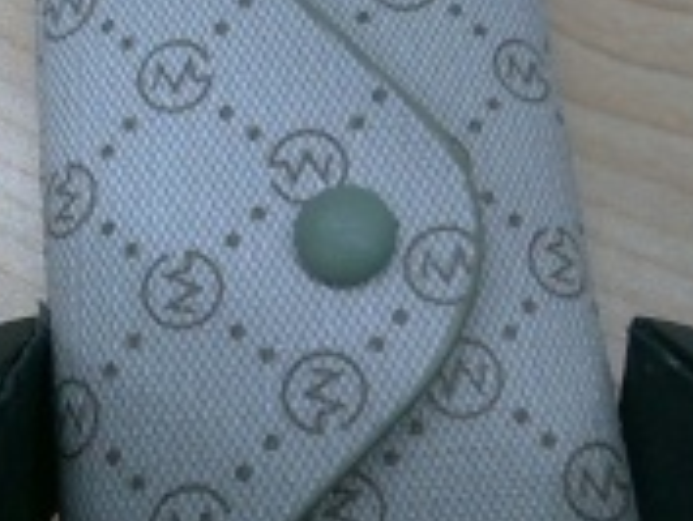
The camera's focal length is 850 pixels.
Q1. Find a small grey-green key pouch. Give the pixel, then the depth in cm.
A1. (x=319, y=240), 8.0 cm

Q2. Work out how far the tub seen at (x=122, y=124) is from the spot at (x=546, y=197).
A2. not in this picture

